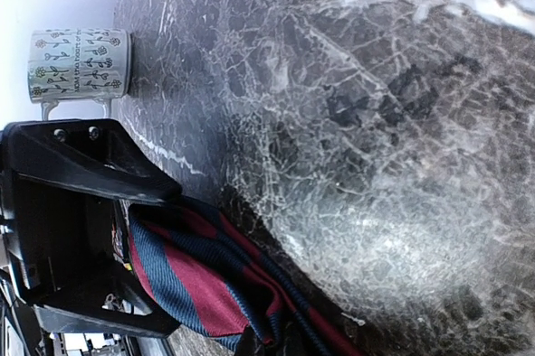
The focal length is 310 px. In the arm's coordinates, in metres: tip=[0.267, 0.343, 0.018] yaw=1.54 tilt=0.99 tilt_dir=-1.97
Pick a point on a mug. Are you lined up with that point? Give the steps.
Mug: at (79, 63)
Going straight down, the gripper lands at: (292, 326)
Gap right in the image ~ -0.278 m
Gap up in the image ~ 0.149 m
Image right, in the arm's axes = (cos(yaw), sin(yaw)) = (cos(1.54), sin(1.54)) = (0.031, 1.000)
Image up, in the arm's axes = (-sin(yaw), cos(yaw)) = (-1.000, 0.031)
Move = gap right * image right + gap up * image up = -0.278 * (0.031, 1.000) + 0.149 * (-1.000, 0.031) = (-0.158, -0.273) m
New position = tip + move = (0.267, 0.343) + (-0.158, -0.273) = (0.109, 0.070) m
Length of the move = sqrt((-0.158)**2 + (-0.273)**2) = 0.315 m
Lined up (within 0.02 m)? 0.315 >= 0.02, so no
